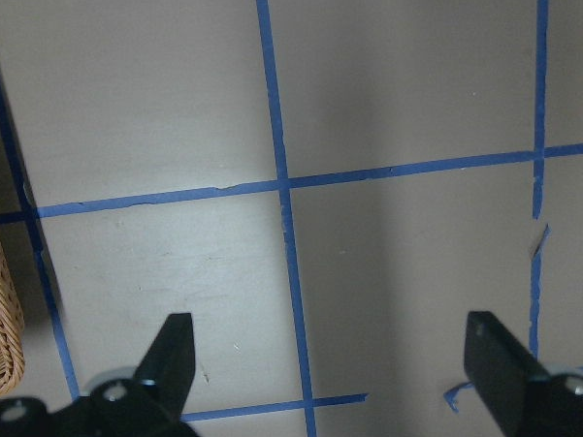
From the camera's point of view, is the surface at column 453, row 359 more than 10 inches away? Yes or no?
Yes
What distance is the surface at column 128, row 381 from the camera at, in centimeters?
Approximately 10.6 centimeters
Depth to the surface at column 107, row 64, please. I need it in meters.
Approximately 0.387 meters
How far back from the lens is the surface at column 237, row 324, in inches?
Approximately 17.8 inches
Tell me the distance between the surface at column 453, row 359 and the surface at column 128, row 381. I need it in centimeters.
Approximately 43.0 centimeters
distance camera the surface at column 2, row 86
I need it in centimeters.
Approximately 38.9 centimeters
